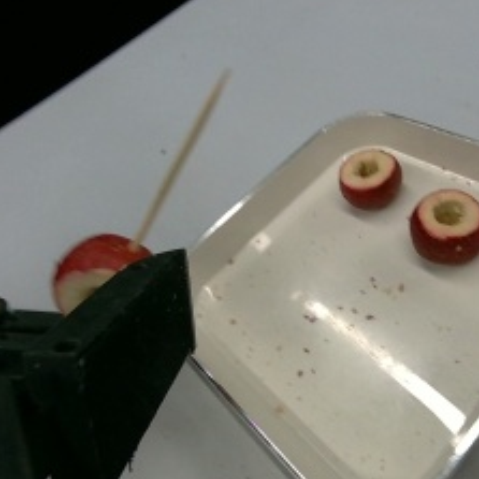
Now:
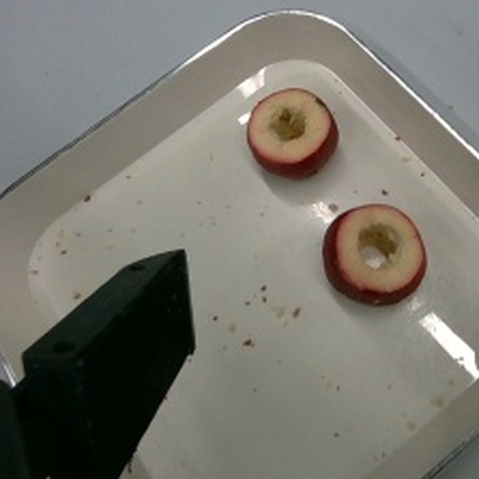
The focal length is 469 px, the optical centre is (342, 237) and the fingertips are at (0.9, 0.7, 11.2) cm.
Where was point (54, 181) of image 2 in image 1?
[206, 254]
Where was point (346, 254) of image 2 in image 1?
[428, 221]
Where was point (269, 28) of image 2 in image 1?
[341, 130]
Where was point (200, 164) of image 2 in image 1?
[307, 221]
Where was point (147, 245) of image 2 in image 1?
[278, 277]
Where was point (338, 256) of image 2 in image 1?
[422, 223]
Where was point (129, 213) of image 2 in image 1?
[263, 262]
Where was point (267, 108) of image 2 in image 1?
[349, 164]
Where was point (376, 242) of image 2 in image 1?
[447, 219]
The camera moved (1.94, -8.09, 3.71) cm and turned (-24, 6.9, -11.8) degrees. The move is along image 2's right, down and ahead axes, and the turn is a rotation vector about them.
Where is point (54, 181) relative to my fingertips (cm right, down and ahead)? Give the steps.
In image 1: (206, 254)
Lens distortion: small
Corrected for the turn = (206, 254) rotated by (24, -6.9, 11.8) degrees = (147, 5)
Parallax in y = 5 − 181 = -176 px
Pixels from centre = 5 − 237 = -232 px
Depth = (focal length × move down − pixels from centre × move ahead) ÷ parallax = (469 × (-8.09) − (-232) × 3.71) ÷ (-176) = (-3794.21 − (-860.72)) ÷ (-176) = -2933.49 ÷ (-176) = 16.7 cm
Right of the camera = (x − centre x) × depth ÷ focal length = (54 − 342) × 16.7 ÷ 469 = -10.3 cm
Down from the camera = (y − centre y) × depth ÷ focal length = (181 − 237) × 16.7 ÷ 469 = -2.0 cm
Offset = (right, down, depth) − fingertips = (-10.3, -2.0, 16.7) − (0.9, 0.7, 11.2) = (-11.2, -2.7, 5.5) cm
Is that point where the fingertips would close? no
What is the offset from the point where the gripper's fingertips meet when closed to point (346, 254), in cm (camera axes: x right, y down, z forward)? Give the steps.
In image 1: (428, 221)
Lens distortion: small
Corrected for the turn = (428, 221) rotated by (24, -6.9, 11.8) degrees = (399, 27)
Parallax in y = 27 − 254 = -227 px
Pixels from centre = 27 − 237 = -210 px
Depth = (focal length × move down − pixels from centre × move ahead) ÷ parallax = (469 × (-8.09) − (-210) × 3.71) ÷ (-227) = (-3794.21 − (-779.1)) ÷ (-227) = -3015.11 ÷ (-227) = 13.3 cm
Right of the camera = (x − centre x) × depth ÷ focal length = (346 − 342) × 13.3 ÷ 469 = 0.1 cm
Down from the camera = (y − centre y) × depth ÷ focal length = (254 − 237) × 13.3 ÷ 469 = 0.5 cm
Offset = (right, down, depth) − fingertips = (0.1, 0.5, 13.3) − (0.9, 0.7, 11.2) = (-0.8, -0.2, 2.1) cm
Is that point where the fingertips would close? no
